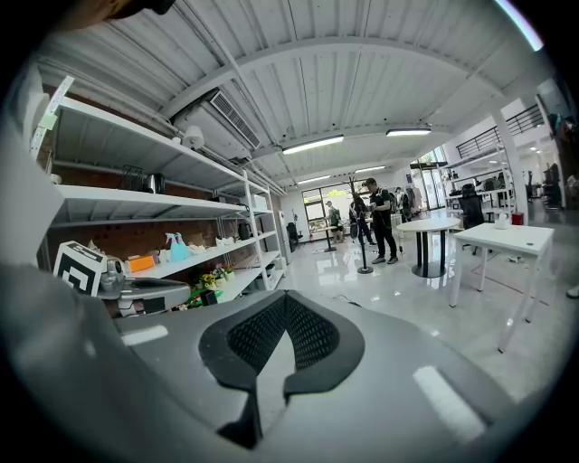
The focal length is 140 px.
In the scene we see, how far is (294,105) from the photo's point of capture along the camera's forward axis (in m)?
1.67

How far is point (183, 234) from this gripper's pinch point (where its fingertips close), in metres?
1.75

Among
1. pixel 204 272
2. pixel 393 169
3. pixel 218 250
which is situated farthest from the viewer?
pixel 393 169

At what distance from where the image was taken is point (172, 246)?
0.75 meters

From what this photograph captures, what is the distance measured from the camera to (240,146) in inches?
79.31

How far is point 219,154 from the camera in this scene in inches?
80.56

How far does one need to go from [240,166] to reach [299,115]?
1550mm

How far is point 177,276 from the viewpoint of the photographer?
1.09 meters

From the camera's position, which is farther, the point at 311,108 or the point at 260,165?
the point at 260,165

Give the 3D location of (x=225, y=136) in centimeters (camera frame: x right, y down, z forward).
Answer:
(-90.6, -136.6, 165.0)

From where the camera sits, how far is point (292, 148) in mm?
2308

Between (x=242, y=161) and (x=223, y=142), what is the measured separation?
2.999 feet

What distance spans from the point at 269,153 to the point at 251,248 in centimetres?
211.0

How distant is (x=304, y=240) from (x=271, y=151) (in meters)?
3.73

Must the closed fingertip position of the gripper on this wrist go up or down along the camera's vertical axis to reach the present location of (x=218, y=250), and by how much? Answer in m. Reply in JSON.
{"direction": "down", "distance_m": 0.122}

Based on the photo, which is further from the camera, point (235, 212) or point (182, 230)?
point (235, 212)

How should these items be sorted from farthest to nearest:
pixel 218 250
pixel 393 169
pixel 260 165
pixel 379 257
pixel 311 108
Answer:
pixel 393 169, pixel 260 165, pixel 379 257, pixel 311 108, pixel 218 250

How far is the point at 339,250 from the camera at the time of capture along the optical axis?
404.6 centimetres

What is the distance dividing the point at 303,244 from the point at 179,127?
542.1 cm

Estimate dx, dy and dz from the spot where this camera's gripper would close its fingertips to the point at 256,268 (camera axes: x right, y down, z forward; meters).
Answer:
(-0.438, 0.482, 1.741)

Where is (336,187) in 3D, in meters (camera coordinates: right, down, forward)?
(1.942, -1.724, 5.231)

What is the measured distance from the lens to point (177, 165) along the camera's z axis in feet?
3.25

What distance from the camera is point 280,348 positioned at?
42.27 inches

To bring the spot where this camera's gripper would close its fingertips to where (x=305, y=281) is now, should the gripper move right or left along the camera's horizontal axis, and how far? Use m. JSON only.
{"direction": "right", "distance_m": 0.326}

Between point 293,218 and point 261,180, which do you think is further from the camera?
point 293,218

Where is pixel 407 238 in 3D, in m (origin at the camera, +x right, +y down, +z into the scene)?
(3.606, 0.249, 3.350)

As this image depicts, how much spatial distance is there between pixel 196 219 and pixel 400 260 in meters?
3.50
